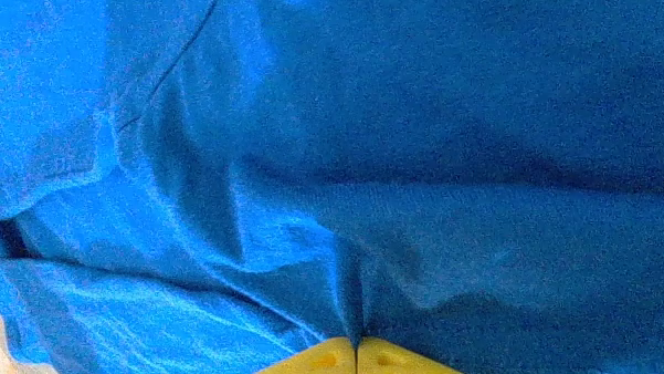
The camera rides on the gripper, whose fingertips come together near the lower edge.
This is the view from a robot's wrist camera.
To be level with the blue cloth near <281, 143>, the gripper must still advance 16 millimetres.
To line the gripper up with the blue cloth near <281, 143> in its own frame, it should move 16 millimetres left and 43 millimetres up.
